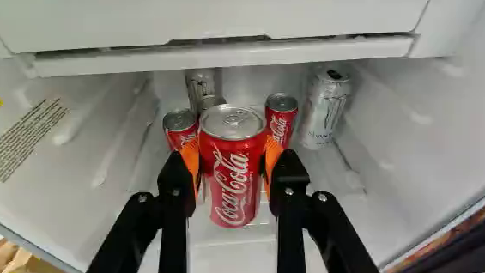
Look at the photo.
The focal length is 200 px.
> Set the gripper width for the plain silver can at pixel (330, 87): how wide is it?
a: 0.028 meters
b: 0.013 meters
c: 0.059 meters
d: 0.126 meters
c
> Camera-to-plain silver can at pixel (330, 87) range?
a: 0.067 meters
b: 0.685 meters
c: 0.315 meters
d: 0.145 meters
c
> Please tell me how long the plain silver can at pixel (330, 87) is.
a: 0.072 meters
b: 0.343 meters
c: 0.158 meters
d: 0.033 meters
c
